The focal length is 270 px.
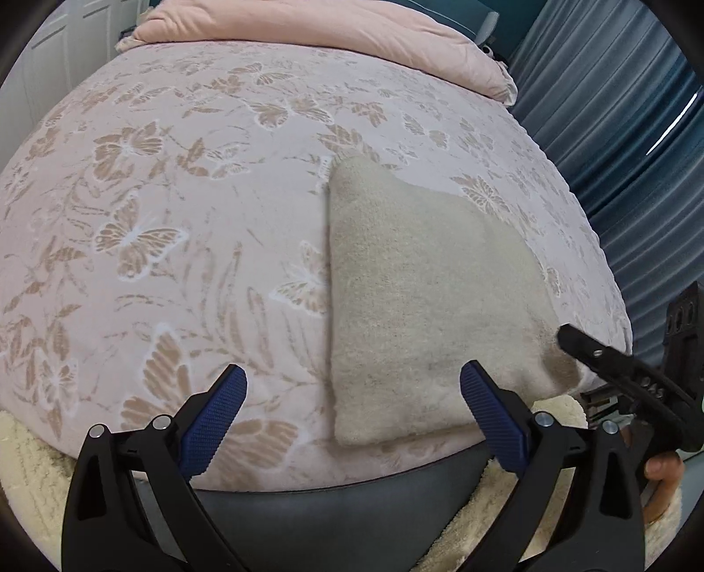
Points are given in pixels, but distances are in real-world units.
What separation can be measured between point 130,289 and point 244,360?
0.127 m

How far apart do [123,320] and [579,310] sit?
0.708 meters

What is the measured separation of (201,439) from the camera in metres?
0.067

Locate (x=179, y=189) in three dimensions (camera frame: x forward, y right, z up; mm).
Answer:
(246, -194, 108)

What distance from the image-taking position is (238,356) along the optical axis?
0.195m

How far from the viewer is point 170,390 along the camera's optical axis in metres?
0.163

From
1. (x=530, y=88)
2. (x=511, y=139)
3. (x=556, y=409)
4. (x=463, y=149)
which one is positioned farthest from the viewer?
(x=530, y=88)

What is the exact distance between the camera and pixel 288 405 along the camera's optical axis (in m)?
0.193

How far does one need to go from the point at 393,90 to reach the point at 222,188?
0.578 metres

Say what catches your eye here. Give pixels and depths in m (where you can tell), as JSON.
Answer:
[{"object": "folded beige fleece garment", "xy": [423, 299]}, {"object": "bed", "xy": [220, 220], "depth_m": 0.247}]

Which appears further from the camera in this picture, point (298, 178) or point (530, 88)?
point (530, 88)

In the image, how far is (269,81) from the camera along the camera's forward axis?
419mm

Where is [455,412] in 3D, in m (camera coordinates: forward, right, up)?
(0.178, 0.079, -0.096)

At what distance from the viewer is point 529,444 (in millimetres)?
57

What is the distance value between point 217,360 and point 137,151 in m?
0.314

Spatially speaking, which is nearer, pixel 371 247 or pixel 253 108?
pixel 371 247

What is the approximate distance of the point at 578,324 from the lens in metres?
0.383

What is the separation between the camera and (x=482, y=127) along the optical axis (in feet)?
2.311
